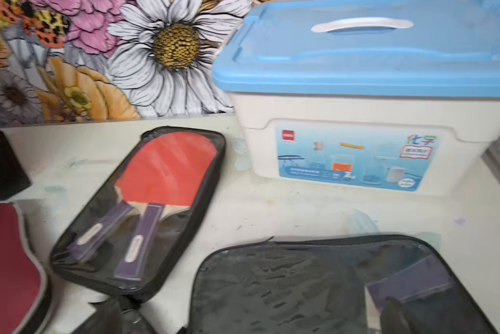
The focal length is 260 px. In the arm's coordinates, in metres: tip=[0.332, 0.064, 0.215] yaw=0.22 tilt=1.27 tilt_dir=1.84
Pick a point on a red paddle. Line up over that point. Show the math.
Red paddle: at (171, 164)
Where the gripper would land: below the image
Offset right in the image ≈ -0.160 m
Offset up in the image ≈ 0.275 m
Image right, in the arm's axes = (cos(yaw), sin(yaw)) = (cos(0.22), sin(0.22)) = (0.976, 0.218)
Image up, in the arm's axes = (-sin(yaw), cos(yaw)) = (-0.218, 0.976)
Move = offset right × image right + offset up × image up = -0.160 × (0.976, 0.218) + 0.275 × (-0.218, 0.976) = (-0.216, 0.234) m
New position = tip + move = (0.332, 0.064) + (-0.216, 0.234) = (0.116, 0.298) m
Length of the move = √((-0.216)² + 0.234²) = 0.318 m
Lined up before the move (within 0.02 m)? 0.318 ≥ 0.02, so no
